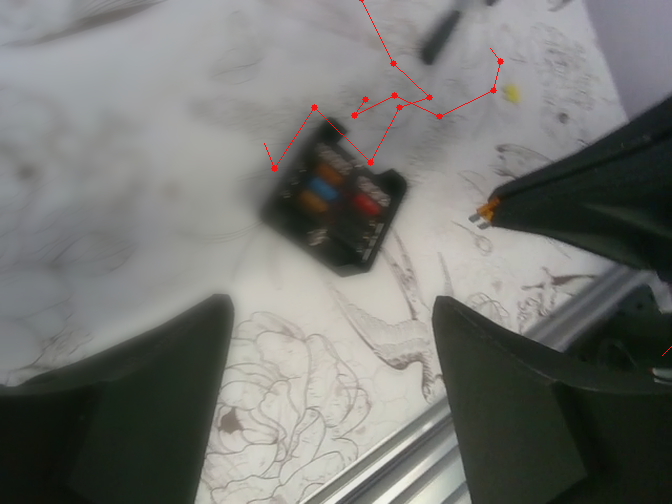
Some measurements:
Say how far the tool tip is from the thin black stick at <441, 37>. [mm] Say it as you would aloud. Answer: three hundred seventy millimetres
